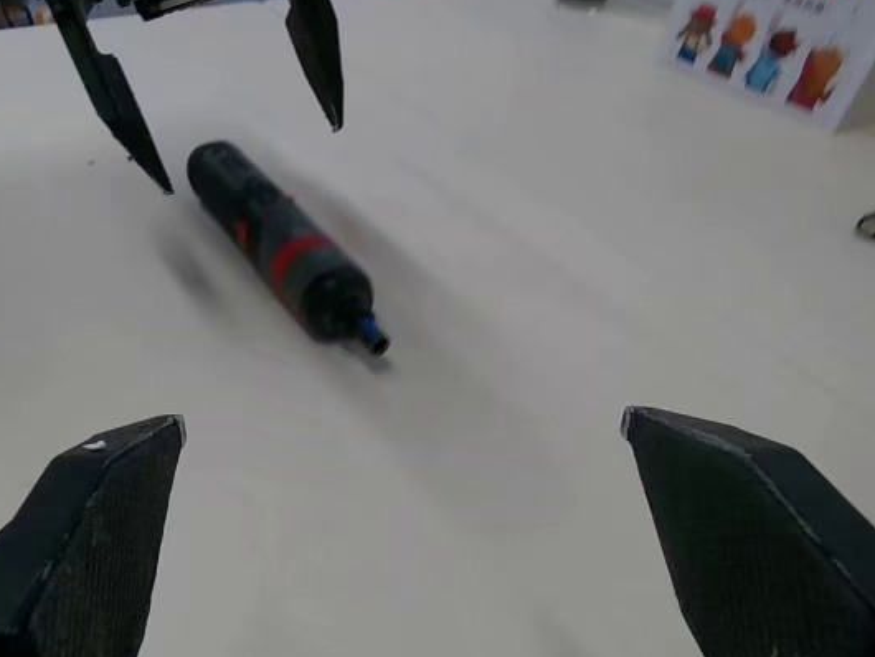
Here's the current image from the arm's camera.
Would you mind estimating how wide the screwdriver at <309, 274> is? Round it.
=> 4 centimetres.
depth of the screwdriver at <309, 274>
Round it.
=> 27 centimetres.
